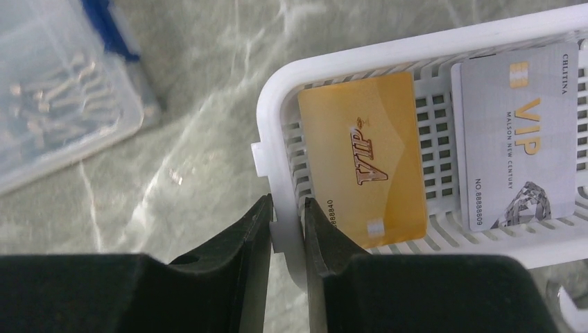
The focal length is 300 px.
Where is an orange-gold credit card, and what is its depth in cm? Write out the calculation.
Position in the image: (358, 112)
Edges: (353, 81), (382, 244)
Span in the image = √((382 − 353)² + (244 − 81)²) = 166 px
True span ≈ 7.8 cm
Depth = focal length × true span ÷ span in the image = 300 × 7.8 ÷ 166 = 14.1 cm
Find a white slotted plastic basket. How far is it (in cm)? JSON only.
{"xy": [546, 243], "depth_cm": 15.2}
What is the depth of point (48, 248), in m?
0.171
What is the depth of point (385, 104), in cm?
13.2
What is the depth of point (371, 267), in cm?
3.2
